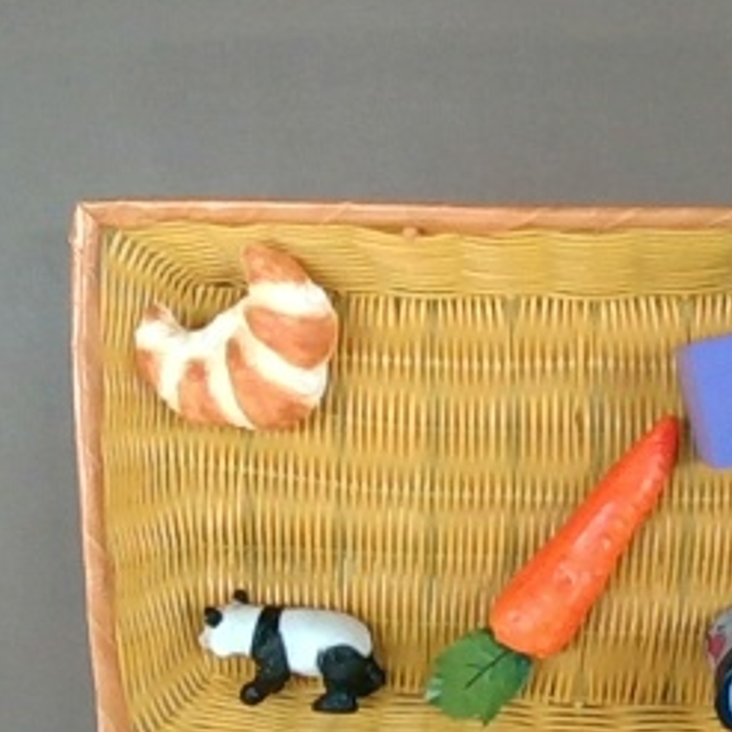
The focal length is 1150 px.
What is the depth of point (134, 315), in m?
0.57
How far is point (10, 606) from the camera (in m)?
0.63
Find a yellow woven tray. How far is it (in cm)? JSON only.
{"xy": [508, 333], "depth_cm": 59.9}
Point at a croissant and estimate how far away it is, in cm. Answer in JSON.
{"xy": [253, 368], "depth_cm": 56.0}
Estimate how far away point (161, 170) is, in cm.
60.1
